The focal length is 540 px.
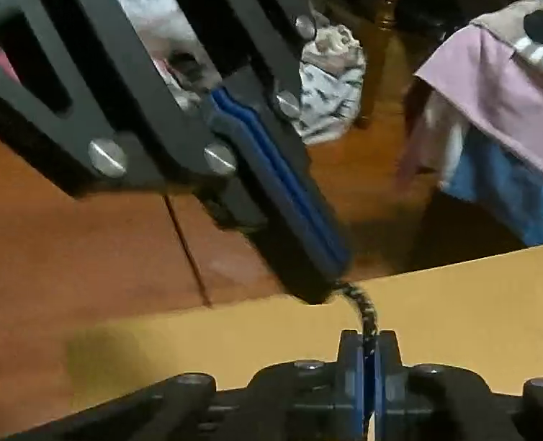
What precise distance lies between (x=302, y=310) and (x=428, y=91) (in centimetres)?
45.6

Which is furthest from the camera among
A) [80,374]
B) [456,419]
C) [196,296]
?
[196,296]

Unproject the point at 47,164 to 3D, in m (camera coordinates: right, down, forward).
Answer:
(-0.044, -0.011, 0.099)

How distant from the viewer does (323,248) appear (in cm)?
13.3

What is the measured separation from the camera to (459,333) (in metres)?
0.334

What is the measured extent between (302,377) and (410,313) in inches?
10.11

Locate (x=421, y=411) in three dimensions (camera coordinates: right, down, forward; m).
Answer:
(0.027, 0.036, 0.094)

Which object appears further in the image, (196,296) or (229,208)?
(196,296)

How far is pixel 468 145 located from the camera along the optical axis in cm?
65.8

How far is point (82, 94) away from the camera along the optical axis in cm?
9.7

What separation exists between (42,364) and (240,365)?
45.9cm

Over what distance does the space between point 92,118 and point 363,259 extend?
81.7cm

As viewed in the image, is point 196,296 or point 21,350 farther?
point 196,296

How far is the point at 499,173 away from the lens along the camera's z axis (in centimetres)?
63.2

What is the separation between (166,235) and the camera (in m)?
0.885

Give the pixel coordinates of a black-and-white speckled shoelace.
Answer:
(363, 313)

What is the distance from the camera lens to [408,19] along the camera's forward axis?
118.9 centimetres

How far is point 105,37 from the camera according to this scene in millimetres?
98
